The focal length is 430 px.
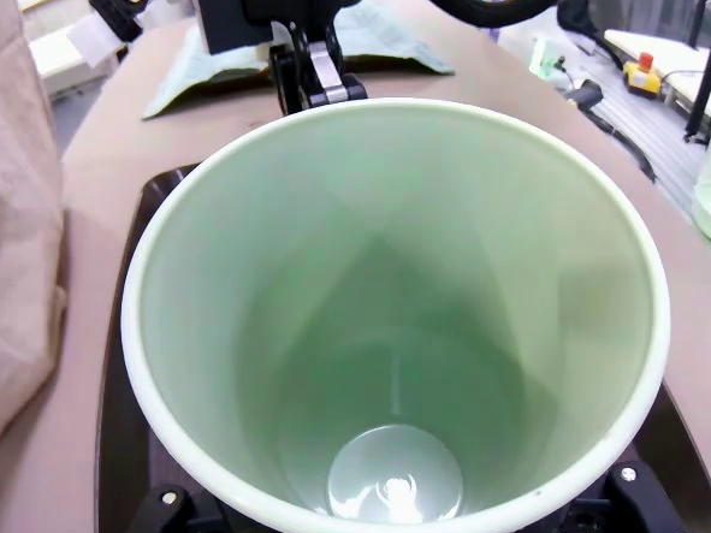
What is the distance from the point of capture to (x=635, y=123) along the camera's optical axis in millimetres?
729

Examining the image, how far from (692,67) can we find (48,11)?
14.208 feet

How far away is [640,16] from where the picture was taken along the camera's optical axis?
103.48 inches

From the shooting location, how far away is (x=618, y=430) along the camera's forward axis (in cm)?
6.2

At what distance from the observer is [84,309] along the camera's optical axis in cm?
26.0

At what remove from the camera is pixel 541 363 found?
0.399 ft

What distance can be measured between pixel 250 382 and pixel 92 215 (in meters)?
0.289

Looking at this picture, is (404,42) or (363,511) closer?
(363,511)

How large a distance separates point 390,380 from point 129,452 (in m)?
0.136

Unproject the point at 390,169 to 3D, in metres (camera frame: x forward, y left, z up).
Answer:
(0.130, -0.010, 0.030)

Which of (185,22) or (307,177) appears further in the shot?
(185,22)

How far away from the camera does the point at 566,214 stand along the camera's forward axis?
0.106 m

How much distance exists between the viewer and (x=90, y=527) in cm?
16.2

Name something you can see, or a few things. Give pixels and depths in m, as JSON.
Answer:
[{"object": "pale green cup", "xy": [389, 341], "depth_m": 0.165}]

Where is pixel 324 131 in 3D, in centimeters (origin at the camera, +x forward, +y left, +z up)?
(12.2, 0.9, 3.9)

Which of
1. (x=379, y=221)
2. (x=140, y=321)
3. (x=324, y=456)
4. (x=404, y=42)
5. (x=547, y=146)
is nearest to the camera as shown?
(x=140, y=321)

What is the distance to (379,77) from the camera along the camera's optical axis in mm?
483

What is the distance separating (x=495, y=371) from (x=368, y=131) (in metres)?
0.092
